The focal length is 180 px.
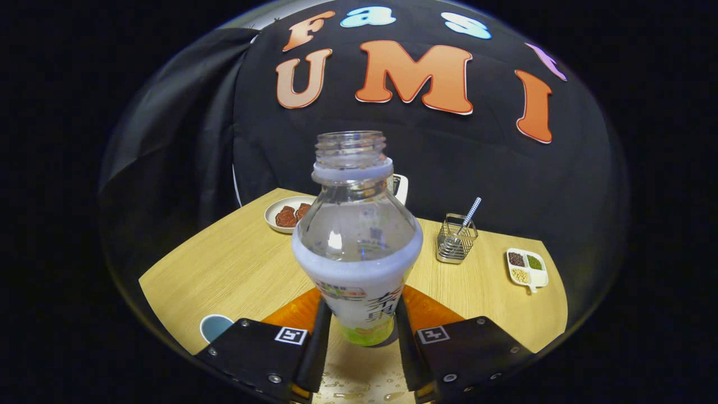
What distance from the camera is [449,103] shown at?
1.293 feet

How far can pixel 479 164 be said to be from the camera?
0.447 meters

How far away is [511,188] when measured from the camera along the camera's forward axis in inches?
17.08

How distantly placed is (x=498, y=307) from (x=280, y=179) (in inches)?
38.43

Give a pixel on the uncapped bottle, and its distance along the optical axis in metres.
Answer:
(357, 241), 0.070 metres

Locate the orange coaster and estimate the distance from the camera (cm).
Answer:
(429, 308), 9.8 cm

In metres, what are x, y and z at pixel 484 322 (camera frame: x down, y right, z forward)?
(0.069, 0.064, 0.063)

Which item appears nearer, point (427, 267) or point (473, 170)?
point (427, 267)

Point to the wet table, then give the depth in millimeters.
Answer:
(235, 264), 332 millimeters

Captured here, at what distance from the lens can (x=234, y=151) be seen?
807 mm

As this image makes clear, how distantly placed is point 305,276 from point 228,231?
0.318m

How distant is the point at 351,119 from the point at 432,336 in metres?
0.634

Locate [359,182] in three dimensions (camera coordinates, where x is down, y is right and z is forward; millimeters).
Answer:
(-12, -2, 70)

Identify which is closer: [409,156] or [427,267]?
[427,267]

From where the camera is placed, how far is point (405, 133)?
0.496 m

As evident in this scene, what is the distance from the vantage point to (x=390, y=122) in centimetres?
49.6

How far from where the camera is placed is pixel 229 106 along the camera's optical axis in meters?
0.615

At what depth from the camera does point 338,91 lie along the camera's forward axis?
504 mm

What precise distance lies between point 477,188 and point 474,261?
0.822 feet
